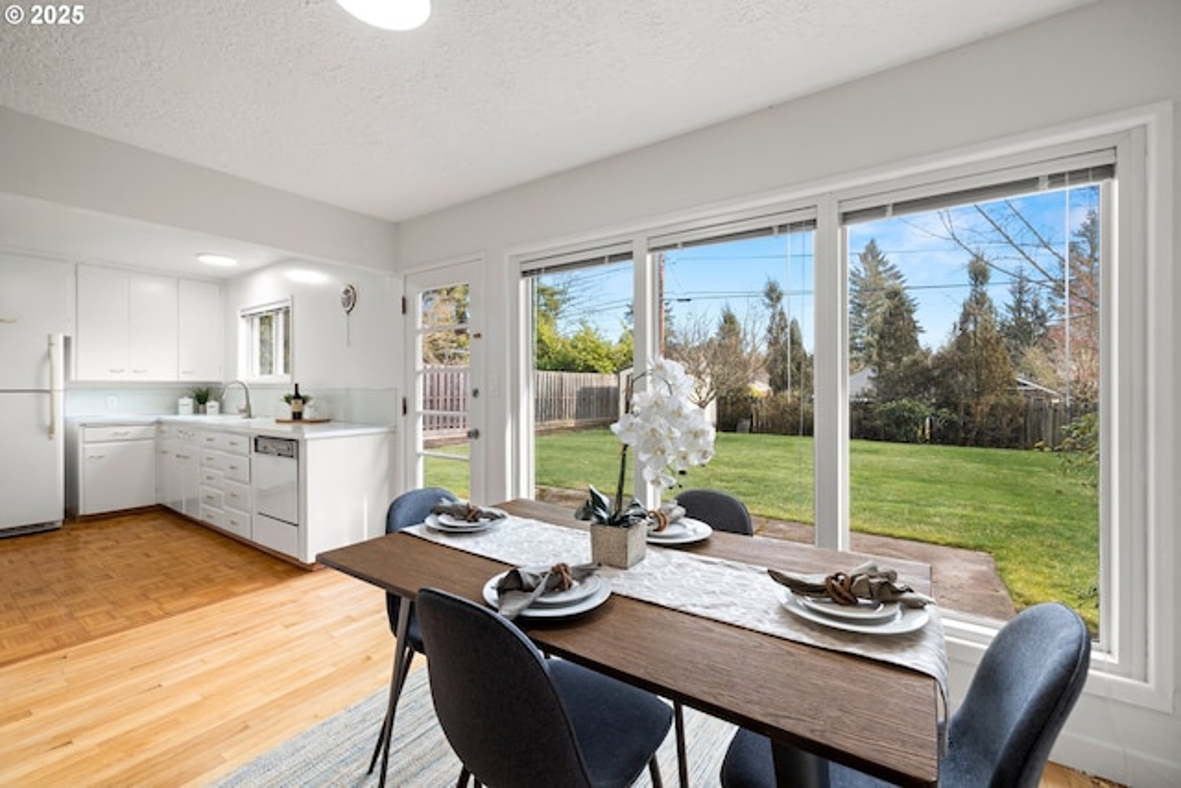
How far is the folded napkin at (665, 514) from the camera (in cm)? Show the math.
Opposite edges: (649, 531), (684, 508)
True span ≈ 13.6 cm
Apparent span = √((684 − 649)² + (531 − 508)²) = 42 px
Focal length ≈ 520 px
Distance = focal length × true span / apparent span = 520 × 13.6 / 42 = 168.4 cm
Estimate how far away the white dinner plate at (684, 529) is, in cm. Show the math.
Opposite edges: (647, 540), (711, 527)
True span ≈ 20.5 cm
Apparent span = √((711 − 647)² + (540 − 527)²) = 65 px
Distance = focal length × true span / apparent span = 520 × 20.5 / 65 = 164.0 cm
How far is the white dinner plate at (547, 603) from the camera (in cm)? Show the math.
Opposite edges: (482, 594), (610, 595)
True span ≈ 27.0 cm
Apparent span = √((610 − 482)² + (595 − 594)²) = 128 px
Distance = focal length × true span / apparent span = 520 × 27.0 / 128 = 109.7 cm
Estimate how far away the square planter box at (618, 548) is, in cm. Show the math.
Opposite edges: (590, 545), (647, 545)
True span ≈ 15.2 cm
Apparent span = 647 − 590 = 57 px
Distance = focal length × true span / apparent span = 520 × 15.2 / 57 = 138.7 cm
